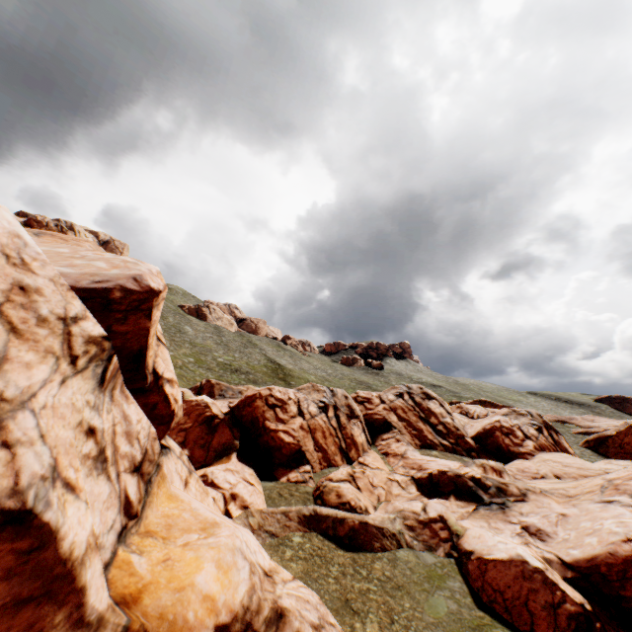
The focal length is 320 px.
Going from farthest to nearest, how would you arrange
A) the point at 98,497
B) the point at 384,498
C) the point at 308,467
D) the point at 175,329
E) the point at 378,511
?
the point at 175,329 > the point at 308,467 > the point at 384,498 > the point at 378,511 > the point at 98,497

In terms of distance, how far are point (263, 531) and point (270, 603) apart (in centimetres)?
1153

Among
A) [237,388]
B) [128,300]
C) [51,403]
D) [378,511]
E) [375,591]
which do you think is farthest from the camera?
[237,388]

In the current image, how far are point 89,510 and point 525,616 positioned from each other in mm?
19900

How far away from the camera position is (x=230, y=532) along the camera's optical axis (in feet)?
31.8

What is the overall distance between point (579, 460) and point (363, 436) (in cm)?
2405

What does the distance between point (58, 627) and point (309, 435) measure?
969 inches

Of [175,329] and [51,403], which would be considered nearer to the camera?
[51,403]

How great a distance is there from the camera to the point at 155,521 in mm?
9352

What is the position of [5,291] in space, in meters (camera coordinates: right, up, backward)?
(-6.47, 0.50, -6.58)

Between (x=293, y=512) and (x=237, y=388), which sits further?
(x=237, y=388)

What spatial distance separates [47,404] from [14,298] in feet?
7.73

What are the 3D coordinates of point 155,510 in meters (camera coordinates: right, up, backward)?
(-4.96, -5.99, -9.76)

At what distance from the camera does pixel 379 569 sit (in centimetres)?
1755

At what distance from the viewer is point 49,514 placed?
18.8 feet

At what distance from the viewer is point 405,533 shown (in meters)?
20.3

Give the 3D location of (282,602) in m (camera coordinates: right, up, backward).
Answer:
(-0.95, -8.27, -9.11)

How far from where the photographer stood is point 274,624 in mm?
8305

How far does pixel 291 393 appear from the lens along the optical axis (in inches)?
1283

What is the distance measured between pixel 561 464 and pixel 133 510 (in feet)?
137

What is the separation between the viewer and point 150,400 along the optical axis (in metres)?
14.1

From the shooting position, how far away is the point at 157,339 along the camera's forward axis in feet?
59.6

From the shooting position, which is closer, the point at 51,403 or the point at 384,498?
the point at 51,403
